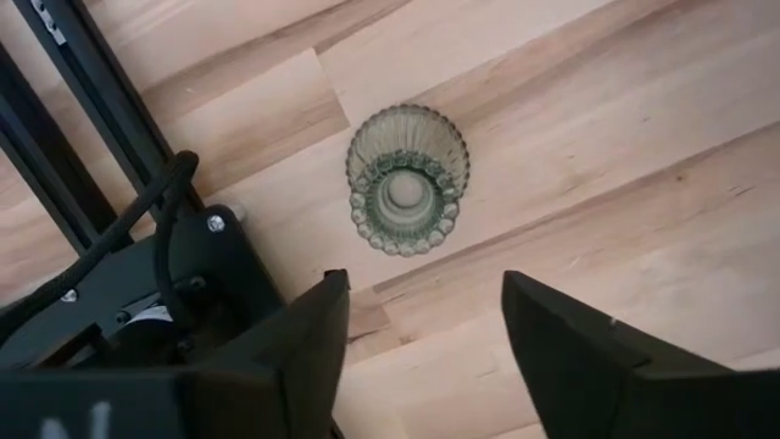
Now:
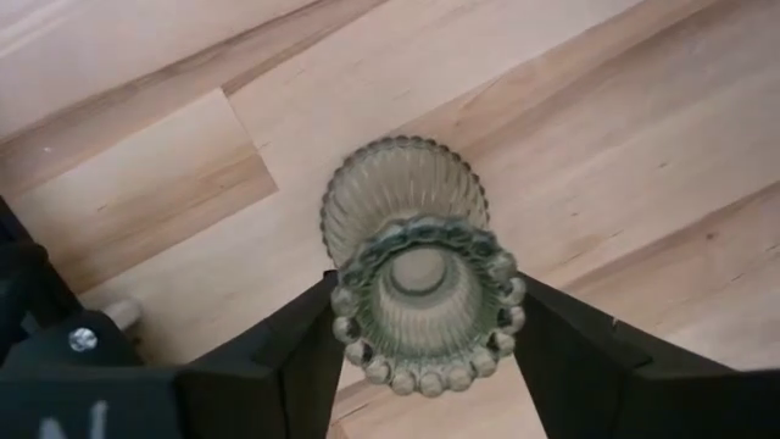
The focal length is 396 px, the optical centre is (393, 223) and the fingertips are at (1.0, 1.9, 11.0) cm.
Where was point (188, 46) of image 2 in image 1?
[292, 15]
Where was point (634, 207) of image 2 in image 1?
[621, 152]
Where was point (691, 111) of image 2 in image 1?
[676, 76]
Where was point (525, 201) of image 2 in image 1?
[534, 144]
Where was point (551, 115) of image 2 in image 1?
[560, 77]
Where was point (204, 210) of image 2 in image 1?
[295, 139]
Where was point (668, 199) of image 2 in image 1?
[649, 146]
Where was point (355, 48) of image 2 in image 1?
[414, 20]
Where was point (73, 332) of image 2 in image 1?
[210, 217]
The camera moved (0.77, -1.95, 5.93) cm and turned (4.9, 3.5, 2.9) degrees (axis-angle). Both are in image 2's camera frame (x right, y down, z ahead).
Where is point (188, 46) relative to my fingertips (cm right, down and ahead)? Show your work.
In image 1: (292, 15)
Lens distortion: small
Corrected for the turn = (292, 15) rotated by (-4.9, -3.5, -2.9) degrees = (261, 59)
Shift in x = 261 - 188 = 73 px
Pixels from centre = 261 - 393 = -132 px
Depth = (focal length · move right - pixels from centre · move ahead) / shift = (396 · 0.77 - (-132) · 5.93) / 73 = (304.92 - (-782.76)) / 73 = 1087.68 / 73 = 14.9 cm
Right of the camera = (x - centre x) · depth / focal length = (188 - 393) · 14.9 / 396 = -7.7 cm
Down from the camera = (y - centre y) · depth / focal length = (46 - 223) · 14.9 / 396 = -6.7 cm
From the fingertips = (right, down, depth) - fingertips = (-7.7, -6.7, 14.9) - (1.0, 1.9, 11.0) = (-8.7, -8.6, 3.9) cm
Between the fingers? no
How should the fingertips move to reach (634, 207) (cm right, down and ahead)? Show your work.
In image 1: (621, 152)
Lens distortion: small
Corrected for the turn = (621, 152) rotated by (-4.9, -3.5, -2.9) degrees = (584, 178)
Shift in x = 584 - 634 = -50 px
Pixels from centre = 584 - 393 = 191 px
Depth = (focal length · move right - pixels from centre · move ahead) / shift = (396 · 0.77 - 191 · 5.93) / (-50) = (304.92 - 1132.63) / (-50) = -827.71 / (-50) = 16.6 cm
Right of the camera ≈ 10.3 cm
Down from the camera ≈ -0.7 cm
From the fingertips = (right, down, depth) - fingertips = (10.3, -0.7, 16.6) - (1.0, 1.9, 11.0) = (9.3, -2.6, 5.6) cm
Between the fingers? no
